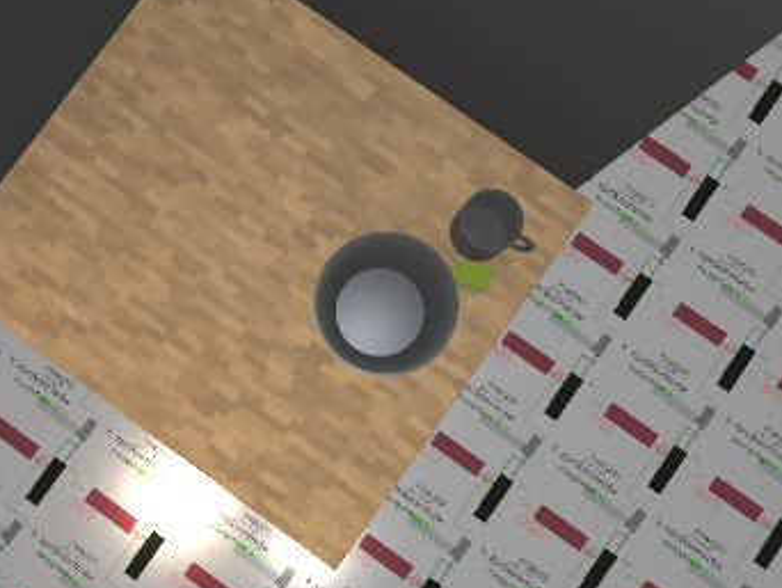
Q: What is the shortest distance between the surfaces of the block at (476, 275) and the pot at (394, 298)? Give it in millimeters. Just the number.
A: 29
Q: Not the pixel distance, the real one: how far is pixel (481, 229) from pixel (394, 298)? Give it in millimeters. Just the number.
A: 184
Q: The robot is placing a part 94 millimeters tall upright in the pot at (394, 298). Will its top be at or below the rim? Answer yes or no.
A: Yes.
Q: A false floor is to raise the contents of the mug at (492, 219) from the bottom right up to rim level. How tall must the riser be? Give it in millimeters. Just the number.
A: 92
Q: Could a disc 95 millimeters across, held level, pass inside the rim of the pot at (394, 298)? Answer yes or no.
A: Yes.
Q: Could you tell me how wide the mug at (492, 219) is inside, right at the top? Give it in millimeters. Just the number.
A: 88
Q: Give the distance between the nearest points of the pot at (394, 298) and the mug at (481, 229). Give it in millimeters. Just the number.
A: 59
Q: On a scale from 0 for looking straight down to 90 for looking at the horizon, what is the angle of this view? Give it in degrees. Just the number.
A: 8
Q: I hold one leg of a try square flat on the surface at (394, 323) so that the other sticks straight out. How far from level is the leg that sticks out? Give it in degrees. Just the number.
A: 90
